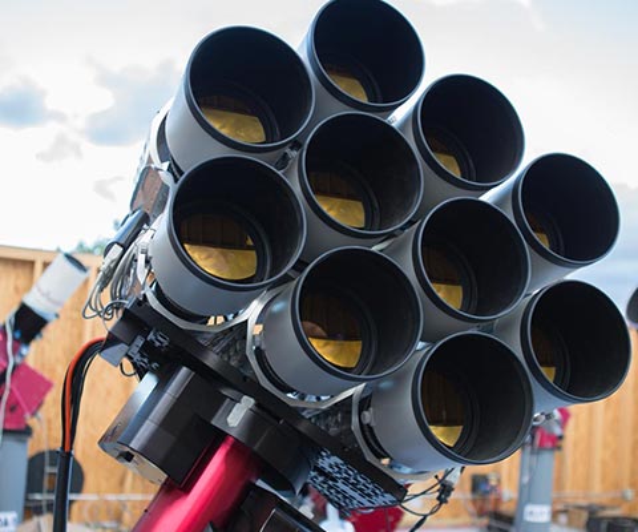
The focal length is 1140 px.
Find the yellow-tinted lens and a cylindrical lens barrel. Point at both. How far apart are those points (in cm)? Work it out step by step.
Yellow-tinted lens: pixel (443, 407), depth ≈ 162.5 cm
Cylindrical lens barrel: pixel (452, 406), depth ≈ 163.9 cm
Difference across the image ≈ 1.5 cm
Depth difference = 163.9 - 162.5 = 1.4 cm
Straight-line distance = √(difference across the image² + depth difference²) = √(1.5² + 1.4²) = 2.1 cm
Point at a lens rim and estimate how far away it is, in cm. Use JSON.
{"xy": [265, 174], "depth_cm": 152.7}
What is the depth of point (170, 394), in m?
1.60
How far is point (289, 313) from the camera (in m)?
1.47
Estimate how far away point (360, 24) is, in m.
1.74
